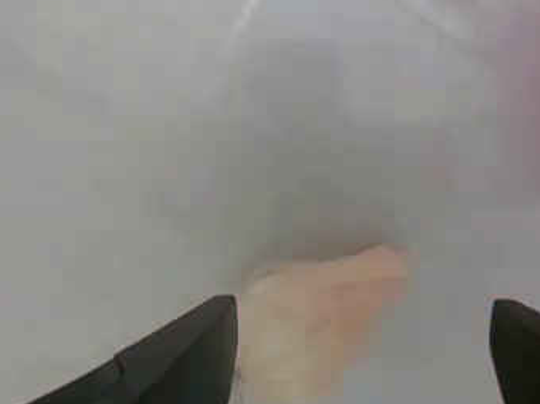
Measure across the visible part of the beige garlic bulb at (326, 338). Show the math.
True size ≈ 3.8 cm
Edge pixels: (313, 262), (335, 383)
Size in pixels = √((335 − 313)² + (383 − 262)²) = 123 px
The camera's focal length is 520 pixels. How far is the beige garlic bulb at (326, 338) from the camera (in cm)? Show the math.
Depth = focal length × true size ÷ size in pixels = 520 × 3.8 ÷ 123 = 16.1 cm
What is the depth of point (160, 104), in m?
0.164
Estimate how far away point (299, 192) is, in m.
0.174
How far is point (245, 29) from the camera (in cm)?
15.9
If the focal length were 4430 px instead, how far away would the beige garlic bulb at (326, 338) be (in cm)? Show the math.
Depth = focal length × true size ÷ size in pixels = 4430 × 3.8 ÷ 123 = 136.9 cm
